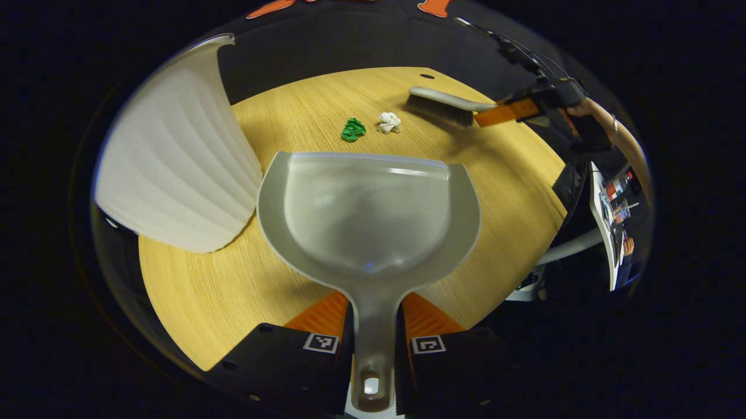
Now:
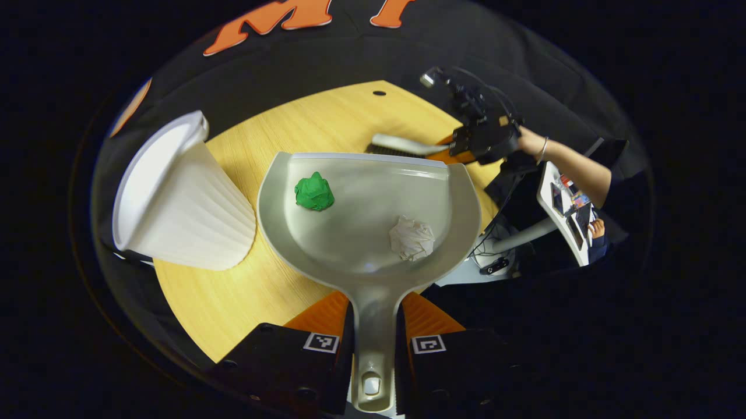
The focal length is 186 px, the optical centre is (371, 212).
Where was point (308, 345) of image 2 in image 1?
on the gripper
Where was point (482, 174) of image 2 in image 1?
[544, 169]
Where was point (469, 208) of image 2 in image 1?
moved
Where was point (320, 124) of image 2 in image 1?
[364, 92]
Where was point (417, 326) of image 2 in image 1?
on the gripper
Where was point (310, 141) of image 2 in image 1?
[351, 104]
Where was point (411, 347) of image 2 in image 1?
on the gripper
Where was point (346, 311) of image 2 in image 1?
on the gripper
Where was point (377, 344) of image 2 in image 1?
on the gripper
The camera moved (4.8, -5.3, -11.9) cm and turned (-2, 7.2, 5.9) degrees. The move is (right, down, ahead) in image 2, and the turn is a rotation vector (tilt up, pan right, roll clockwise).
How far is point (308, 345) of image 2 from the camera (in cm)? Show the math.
Match in image 1: it moves with the camera, so can't triangulate
Depth by eye ≈ 5.8 cm
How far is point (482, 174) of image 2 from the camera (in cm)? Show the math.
Match in image 1: (544, 169)
Lens distortion: too large to triangulate
Depth by eye ≈ 46.9 cm
